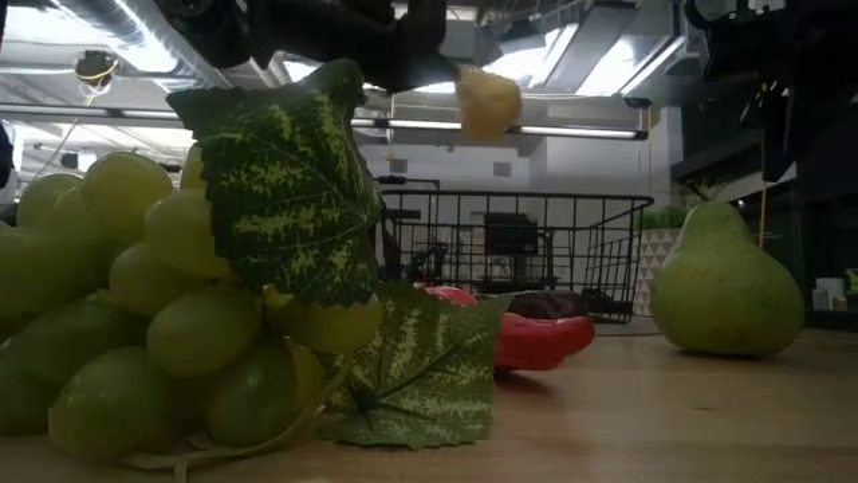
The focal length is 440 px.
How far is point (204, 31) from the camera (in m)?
0.36
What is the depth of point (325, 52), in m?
0.40
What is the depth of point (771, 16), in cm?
35.7
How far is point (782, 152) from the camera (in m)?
0.39
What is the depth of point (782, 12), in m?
0.36
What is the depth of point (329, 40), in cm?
38.9
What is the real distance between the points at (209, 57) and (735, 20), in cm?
45.1
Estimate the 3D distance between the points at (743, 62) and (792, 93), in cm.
7.7
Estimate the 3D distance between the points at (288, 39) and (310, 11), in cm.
3.0
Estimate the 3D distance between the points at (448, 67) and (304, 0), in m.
0.17
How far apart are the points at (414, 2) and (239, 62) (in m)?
0.17
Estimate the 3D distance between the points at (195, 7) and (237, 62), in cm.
6.3
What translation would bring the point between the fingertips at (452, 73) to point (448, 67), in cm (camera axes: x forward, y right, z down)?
-1.7, -0.5, 0.1
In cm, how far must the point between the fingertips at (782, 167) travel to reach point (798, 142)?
3.3
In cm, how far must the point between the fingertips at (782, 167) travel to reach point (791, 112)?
4.9
